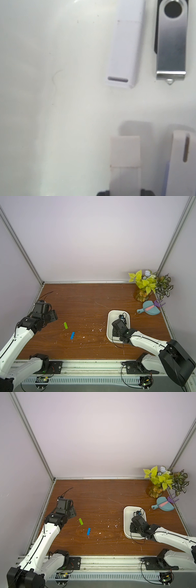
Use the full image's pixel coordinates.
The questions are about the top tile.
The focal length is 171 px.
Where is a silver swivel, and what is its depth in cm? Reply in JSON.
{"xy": [171, 35], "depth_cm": 10.7}
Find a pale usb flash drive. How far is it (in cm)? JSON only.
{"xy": [126, 162], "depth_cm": 9.0}
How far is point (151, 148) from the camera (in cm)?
11.1
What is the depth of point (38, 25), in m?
0.12
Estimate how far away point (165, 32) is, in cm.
10.8
